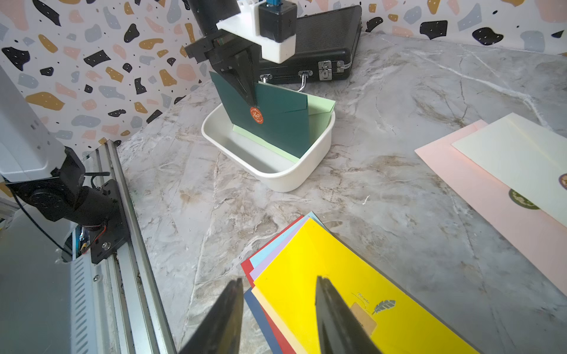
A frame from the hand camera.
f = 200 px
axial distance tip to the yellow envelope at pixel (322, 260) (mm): 115
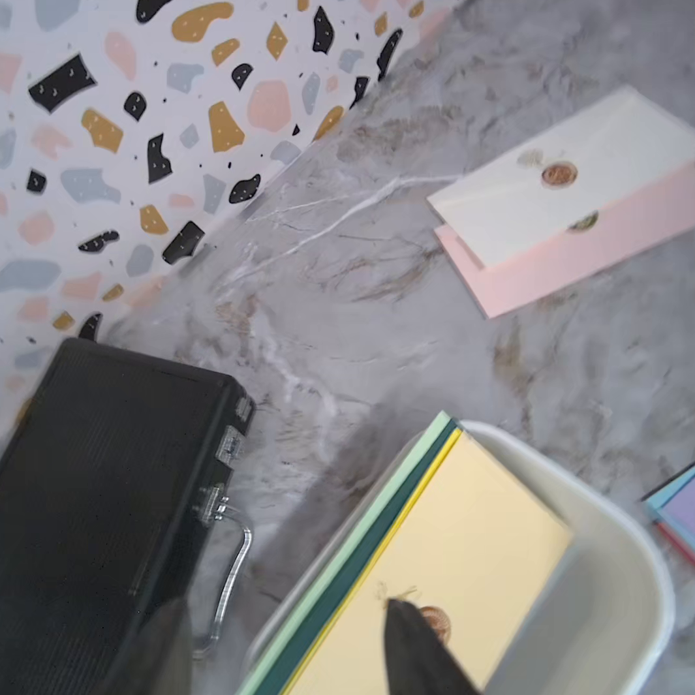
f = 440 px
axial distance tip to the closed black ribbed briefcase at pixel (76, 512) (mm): 207
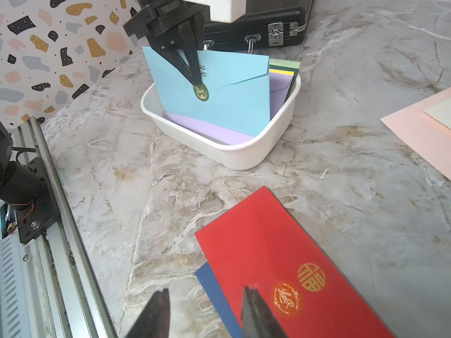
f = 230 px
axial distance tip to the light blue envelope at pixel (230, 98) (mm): 262
